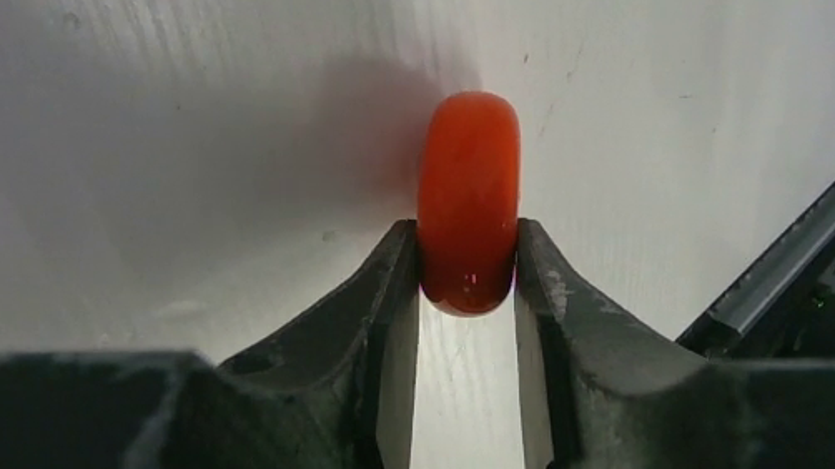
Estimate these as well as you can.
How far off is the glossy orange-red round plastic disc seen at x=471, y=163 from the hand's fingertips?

31 mm from the fingertips.

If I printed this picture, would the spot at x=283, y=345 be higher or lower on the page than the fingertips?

In the picture, the spot at x=283, y=345 appears lower than the fingertips.

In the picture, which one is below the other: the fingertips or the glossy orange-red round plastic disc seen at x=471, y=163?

The fingertips appear below the glossy orange-red round plastic disc seen at x=471, y=163 in the picture.

